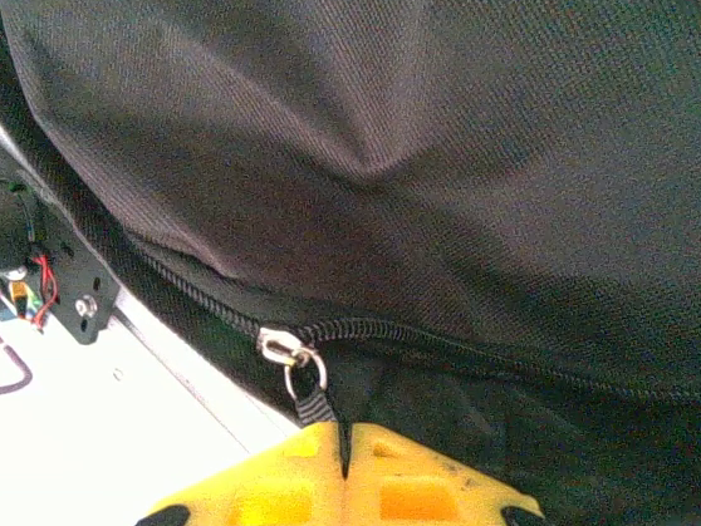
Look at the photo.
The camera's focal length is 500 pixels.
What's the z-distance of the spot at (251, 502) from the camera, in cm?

about 7.0 cm

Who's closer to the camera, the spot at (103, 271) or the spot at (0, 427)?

the spot at (103, 271)

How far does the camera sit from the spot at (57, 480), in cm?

about 39.7 cm

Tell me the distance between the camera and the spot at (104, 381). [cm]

about 34.0 cm

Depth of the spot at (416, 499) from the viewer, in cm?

about 7.1 cm

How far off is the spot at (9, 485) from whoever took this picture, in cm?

about 44.0 cm

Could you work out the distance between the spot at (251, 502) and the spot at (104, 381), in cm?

about 31.6 cm

